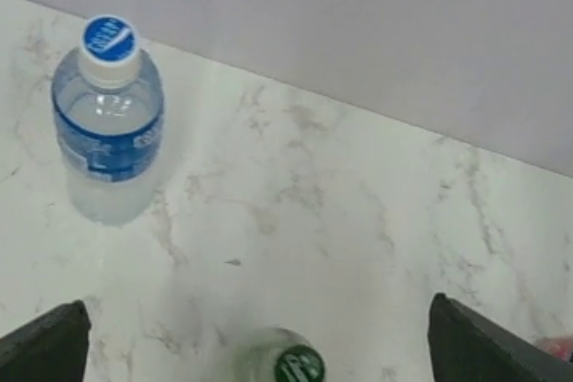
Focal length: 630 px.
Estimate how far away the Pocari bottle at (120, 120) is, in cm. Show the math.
True size ≈ 5.7 cm
Opposite edges: (55, 120), (162, 120)
Size in the image = 162 − 55 = 107 px
Distance from the camera = focal length × true size ÷ size in the image = 630 × 5.7 ÷ 107 = 33.6 cm
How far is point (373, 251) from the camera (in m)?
0.528
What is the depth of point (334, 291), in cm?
51.0
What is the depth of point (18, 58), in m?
0.507
